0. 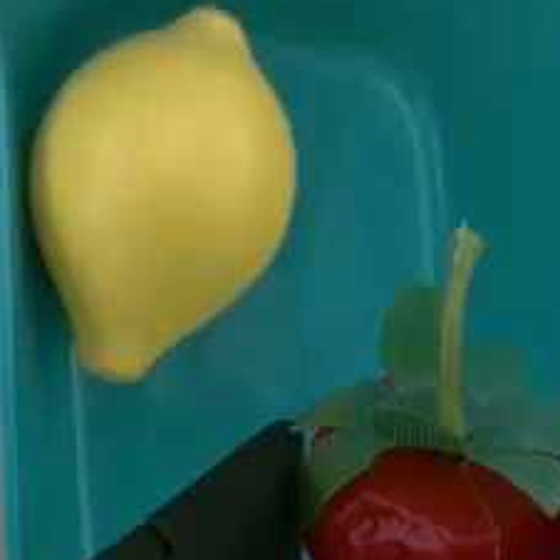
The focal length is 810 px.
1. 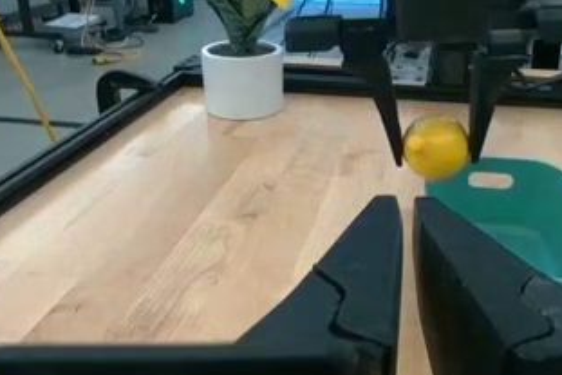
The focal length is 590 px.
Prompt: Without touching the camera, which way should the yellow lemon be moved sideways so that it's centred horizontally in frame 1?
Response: left

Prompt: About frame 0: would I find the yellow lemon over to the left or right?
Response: left

